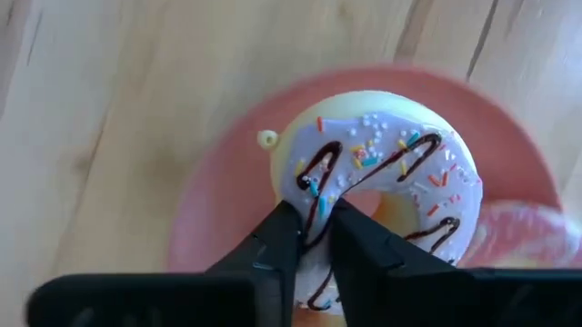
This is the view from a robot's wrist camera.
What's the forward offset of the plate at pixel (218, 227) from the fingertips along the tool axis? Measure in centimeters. 4 centimeters
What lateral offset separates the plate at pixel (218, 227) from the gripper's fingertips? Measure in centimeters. Left: 5 centimeters
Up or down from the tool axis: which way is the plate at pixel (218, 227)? Down
